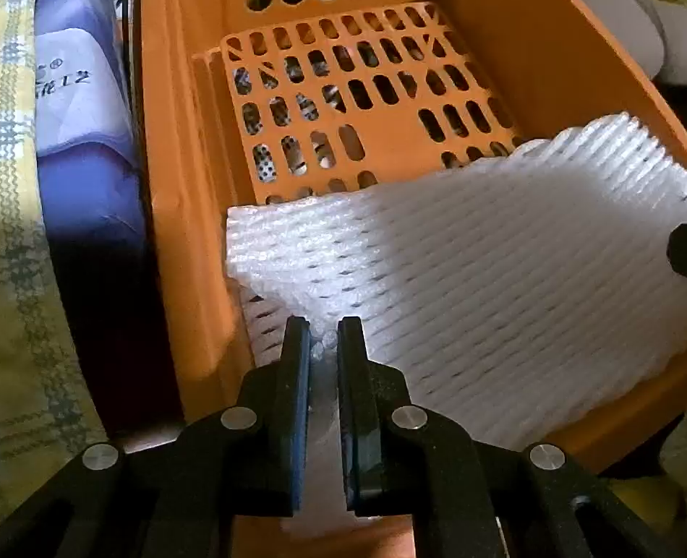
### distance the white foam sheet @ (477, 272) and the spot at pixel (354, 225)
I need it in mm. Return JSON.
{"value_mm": 49}

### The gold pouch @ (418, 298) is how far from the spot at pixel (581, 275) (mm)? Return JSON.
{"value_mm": null}

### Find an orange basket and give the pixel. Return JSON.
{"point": [181, 99]}

